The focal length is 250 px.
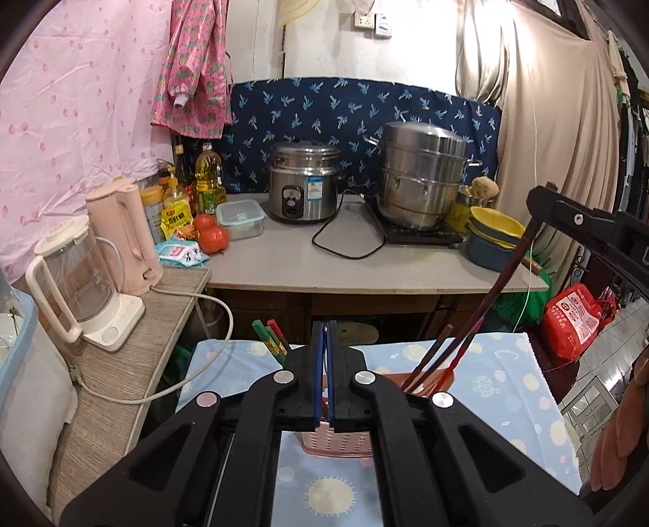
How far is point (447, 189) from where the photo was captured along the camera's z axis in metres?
0.670

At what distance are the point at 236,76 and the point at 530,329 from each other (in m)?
1.715

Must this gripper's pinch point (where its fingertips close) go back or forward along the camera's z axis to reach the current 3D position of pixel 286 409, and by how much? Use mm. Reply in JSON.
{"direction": "back", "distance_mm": 63}

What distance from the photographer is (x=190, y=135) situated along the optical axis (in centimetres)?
79.1

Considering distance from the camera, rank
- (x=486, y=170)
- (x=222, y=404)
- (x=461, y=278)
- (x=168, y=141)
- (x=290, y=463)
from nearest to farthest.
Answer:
1. (x=222, y=404)
2. (x=290, y=463)
3. (x=461, y=278)
4. (x=168, y=141)
5. (x=486, y=170)

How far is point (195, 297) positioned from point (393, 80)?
1.134m

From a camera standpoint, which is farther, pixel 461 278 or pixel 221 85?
pixel 221 85

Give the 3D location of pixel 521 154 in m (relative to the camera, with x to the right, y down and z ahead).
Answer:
(0.844, -0.466, 0.742)

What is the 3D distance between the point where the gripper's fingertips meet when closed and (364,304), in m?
0.626

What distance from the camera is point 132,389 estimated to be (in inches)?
10.60

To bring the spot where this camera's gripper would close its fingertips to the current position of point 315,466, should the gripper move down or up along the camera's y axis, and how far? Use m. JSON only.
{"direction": "down", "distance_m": 0.256}

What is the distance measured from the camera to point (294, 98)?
82.2 centimetres

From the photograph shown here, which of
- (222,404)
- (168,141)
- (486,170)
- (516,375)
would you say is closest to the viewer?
(222,404)

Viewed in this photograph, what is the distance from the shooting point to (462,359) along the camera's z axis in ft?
1.404

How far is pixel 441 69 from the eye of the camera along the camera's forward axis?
0.812 metres

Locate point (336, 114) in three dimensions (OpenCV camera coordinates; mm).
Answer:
(46, -590, 863)

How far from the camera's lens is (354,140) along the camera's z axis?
0.935m

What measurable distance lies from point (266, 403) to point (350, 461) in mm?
328

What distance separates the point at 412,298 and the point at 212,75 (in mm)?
1052

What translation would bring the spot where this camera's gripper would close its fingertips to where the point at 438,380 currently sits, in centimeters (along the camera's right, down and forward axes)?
(14.6, 11.5, 14.0)

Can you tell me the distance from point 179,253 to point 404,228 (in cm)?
66.4

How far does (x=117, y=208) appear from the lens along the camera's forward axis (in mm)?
346

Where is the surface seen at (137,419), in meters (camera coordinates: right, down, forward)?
(-0.274, 0.229, 0.231)

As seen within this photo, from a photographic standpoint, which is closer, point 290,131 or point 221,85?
point 221,85

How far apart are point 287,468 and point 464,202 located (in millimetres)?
971

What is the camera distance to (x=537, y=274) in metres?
0.659

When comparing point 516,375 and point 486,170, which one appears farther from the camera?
point 486,170
